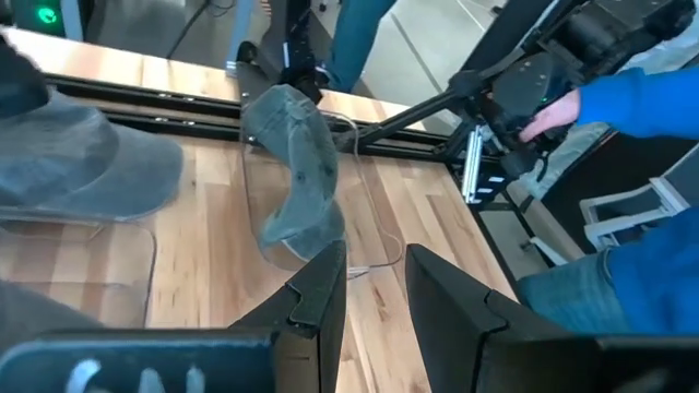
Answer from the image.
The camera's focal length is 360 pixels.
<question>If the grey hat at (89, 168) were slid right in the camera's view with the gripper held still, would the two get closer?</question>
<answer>yes</answer>
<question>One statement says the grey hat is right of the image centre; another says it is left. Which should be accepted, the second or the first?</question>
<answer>the second</answer>
